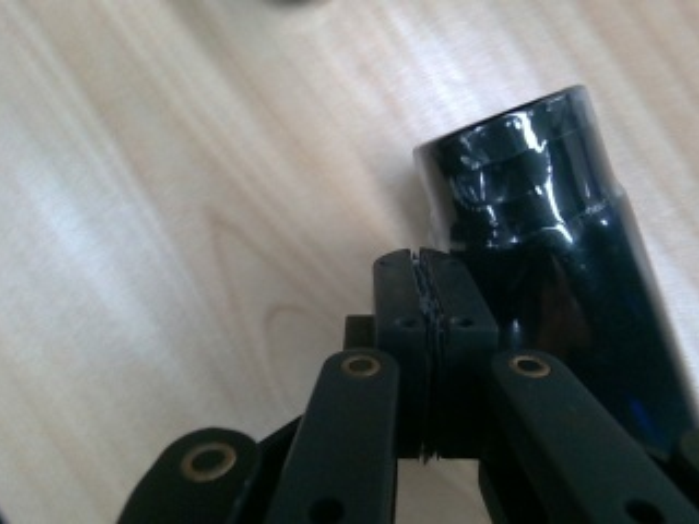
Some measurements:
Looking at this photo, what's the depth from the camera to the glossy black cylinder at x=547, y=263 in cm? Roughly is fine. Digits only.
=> 9
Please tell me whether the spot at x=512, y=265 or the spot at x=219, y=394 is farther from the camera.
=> spot at x=219, y=394
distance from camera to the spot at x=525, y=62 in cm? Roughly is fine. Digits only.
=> 12
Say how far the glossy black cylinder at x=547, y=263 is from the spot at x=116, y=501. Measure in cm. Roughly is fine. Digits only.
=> 13
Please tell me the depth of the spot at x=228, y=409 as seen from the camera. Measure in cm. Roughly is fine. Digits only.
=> 13
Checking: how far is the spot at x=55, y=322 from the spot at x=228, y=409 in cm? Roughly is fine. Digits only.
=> 5
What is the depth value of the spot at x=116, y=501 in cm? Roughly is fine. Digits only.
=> 14
